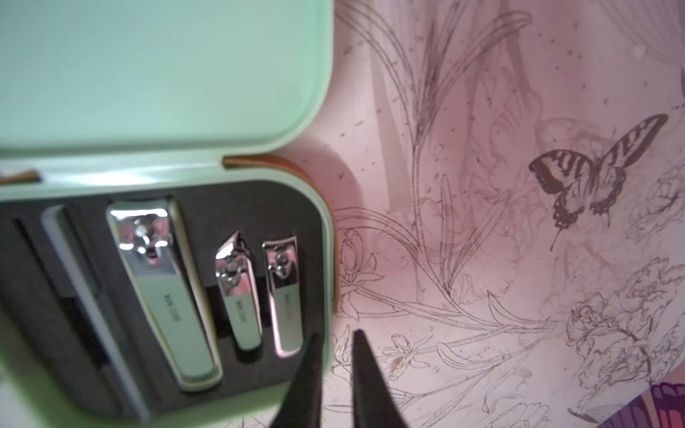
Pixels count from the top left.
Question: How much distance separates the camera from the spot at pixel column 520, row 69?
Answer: Roughly 10.3 centimetres from the viewpoint.

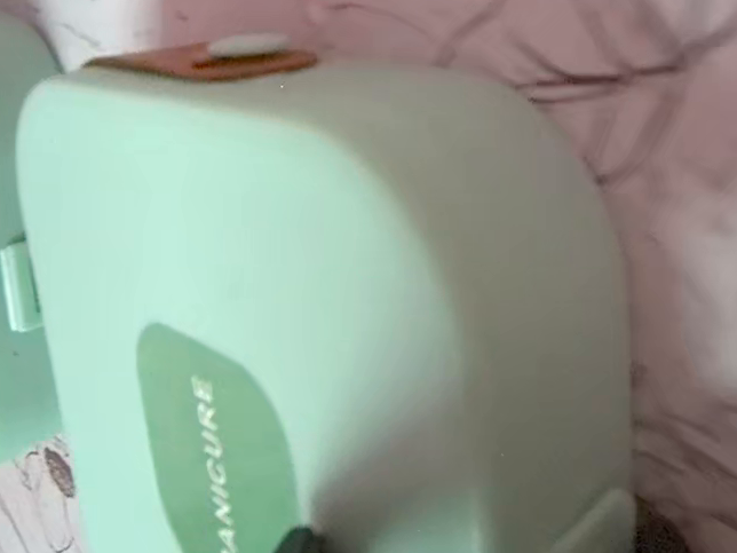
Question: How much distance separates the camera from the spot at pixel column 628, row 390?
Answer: Roughly 9.1 centimetres from the viewpoint.

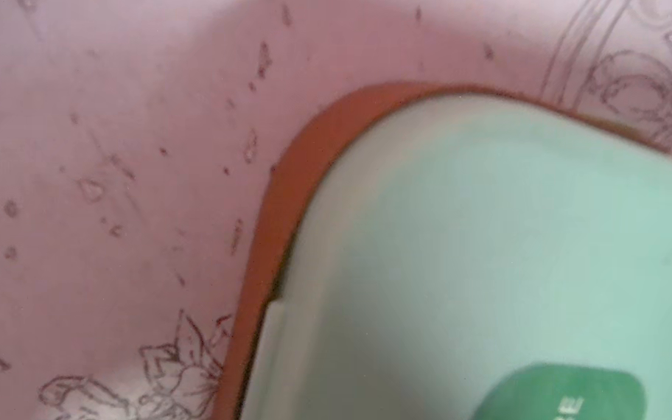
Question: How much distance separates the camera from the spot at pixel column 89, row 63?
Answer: Roughly 7.1 centimetres from the viewpoint.

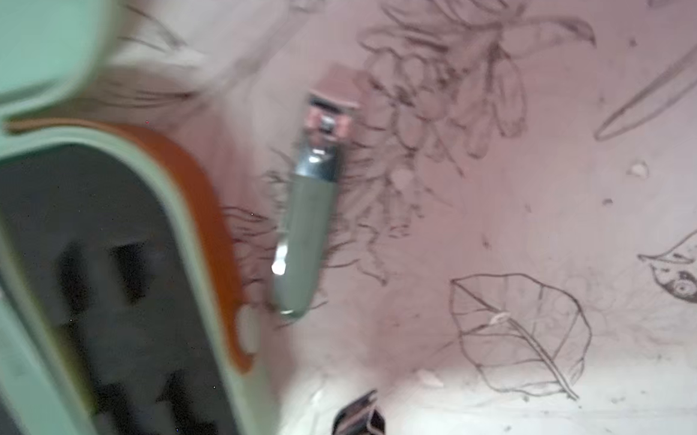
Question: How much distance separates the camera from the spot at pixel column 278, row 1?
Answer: Roughly 9.8 centimetres from the viewpoint.

